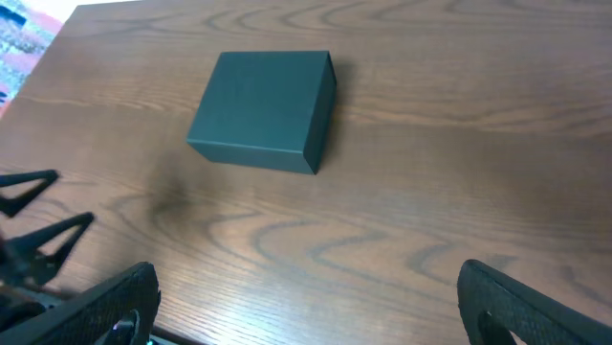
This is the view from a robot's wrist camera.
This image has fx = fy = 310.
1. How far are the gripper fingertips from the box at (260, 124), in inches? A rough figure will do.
15
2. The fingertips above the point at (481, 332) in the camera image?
yes
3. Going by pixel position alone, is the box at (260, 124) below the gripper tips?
no
